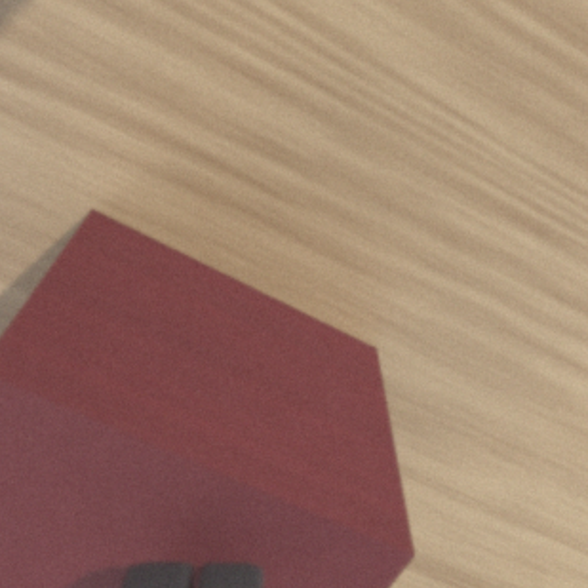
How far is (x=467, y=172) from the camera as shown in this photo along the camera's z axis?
0.116 meters

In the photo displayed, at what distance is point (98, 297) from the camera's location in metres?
0.098

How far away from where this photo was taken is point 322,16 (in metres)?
0.108

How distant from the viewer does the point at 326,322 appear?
0.414ft

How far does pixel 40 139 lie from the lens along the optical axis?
0.115 metres

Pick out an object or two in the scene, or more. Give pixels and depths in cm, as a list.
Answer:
- block (141,465): 8.0 cm

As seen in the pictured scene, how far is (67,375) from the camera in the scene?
0.082 metres

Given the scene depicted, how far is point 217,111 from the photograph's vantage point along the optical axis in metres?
0.113

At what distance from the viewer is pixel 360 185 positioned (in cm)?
11.7
